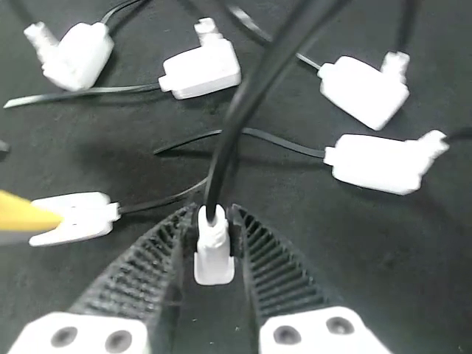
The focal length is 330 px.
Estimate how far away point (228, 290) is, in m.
0.22
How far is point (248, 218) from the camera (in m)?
0.13
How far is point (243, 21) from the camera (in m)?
0.28
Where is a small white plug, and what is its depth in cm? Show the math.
Location: (214, 255)
Edges: (197, 244), (229, 244)
Apparent size = 229 - 197 = 32 px
Real size ≈ 1.2 cm
Distance from the camera = focal length · real size / apparent size = 330 · 1.2 / 32 = 12.4 cm
